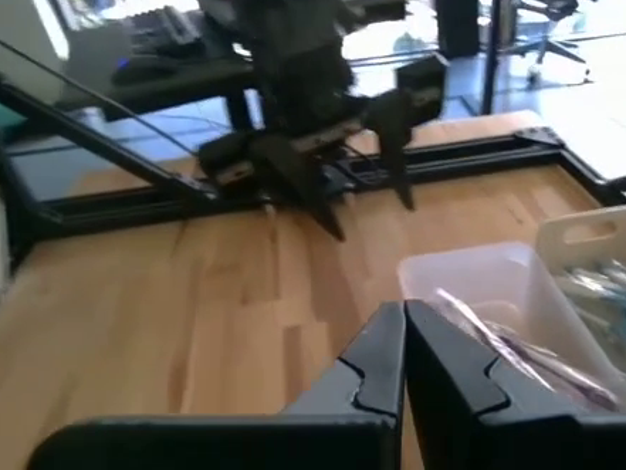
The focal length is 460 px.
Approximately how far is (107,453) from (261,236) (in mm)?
546

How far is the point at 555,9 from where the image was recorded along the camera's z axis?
2750 millimetres

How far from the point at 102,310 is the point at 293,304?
0.20 m

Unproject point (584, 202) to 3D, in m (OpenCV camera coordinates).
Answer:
(0.344, -0.042, 0.544)

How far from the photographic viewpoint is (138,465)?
0.04 metres

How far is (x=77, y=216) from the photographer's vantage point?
2.099 ft

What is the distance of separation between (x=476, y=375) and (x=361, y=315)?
1.289 feet

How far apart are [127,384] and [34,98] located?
1.087 feet

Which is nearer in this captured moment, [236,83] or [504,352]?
[504,352]

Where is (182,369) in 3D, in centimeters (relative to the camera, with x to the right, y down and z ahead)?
(-11.8, 12.3, 43.5)

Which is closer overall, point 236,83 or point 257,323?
point 257,323

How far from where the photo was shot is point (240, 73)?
0.92 m

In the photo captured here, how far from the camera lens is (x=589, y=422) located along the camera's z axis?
0.111 ft

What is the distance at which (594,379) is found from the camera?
0.963 ft

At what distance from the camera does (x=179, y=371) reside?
1.422 feet

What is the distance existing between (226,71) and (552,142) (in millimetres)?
616

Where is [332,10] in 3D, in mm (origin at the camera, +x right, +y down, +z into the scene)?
(13, -135, 275)

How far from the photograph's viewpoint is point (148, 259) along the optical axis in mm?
574

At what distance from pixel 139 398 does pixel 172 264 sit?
178mm

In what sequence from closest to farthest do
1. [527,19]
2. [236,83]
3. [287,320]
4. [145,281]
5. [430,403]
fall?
1. [430,403]
2. [287,320]
3. [145,281]
4. [236,83]
5. [527,19]

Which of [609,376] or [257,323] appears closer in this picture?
[609,376]

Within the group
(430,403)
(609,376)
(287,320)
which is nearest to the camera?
(430,403)

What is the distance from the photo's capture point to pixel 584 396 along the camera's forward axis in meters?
0.29
